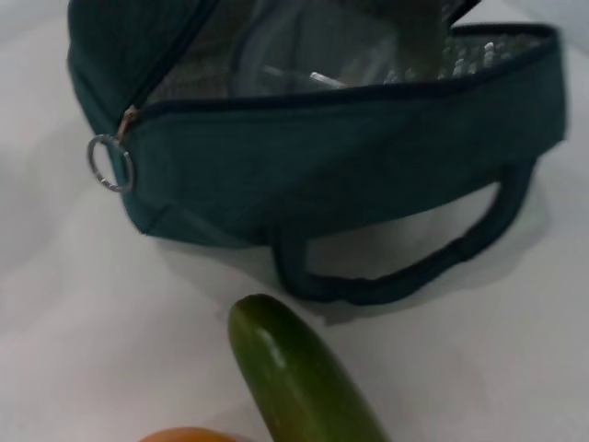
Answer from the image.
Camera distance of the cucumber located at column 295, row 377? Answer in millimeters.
260
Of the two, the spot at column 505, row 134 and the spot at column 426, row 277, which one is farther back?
spot at column 426, row 277
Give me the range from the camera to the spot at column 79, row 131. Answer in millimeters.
432
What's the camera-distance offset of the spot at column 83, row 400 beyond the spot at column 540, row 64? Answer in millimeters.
61
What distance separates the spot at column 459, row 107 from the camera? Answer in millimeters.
231
